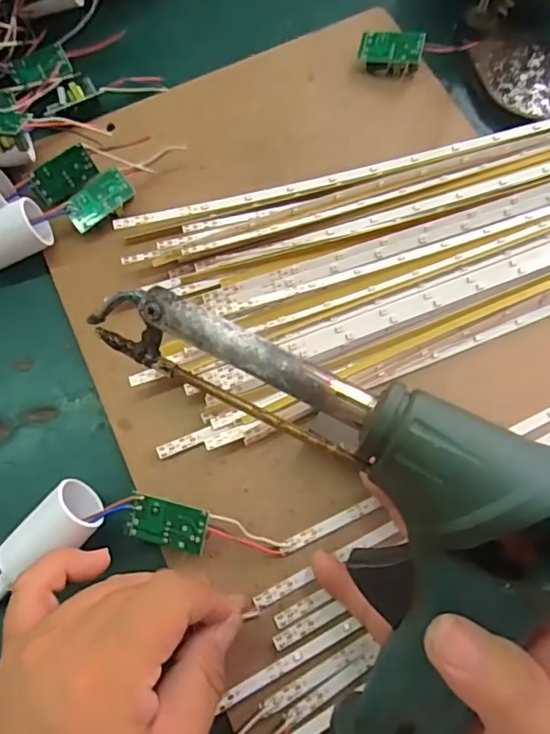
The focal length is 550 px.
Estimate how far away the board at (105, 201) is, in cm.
31.5
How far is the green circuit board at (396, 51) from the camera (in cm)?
34.6
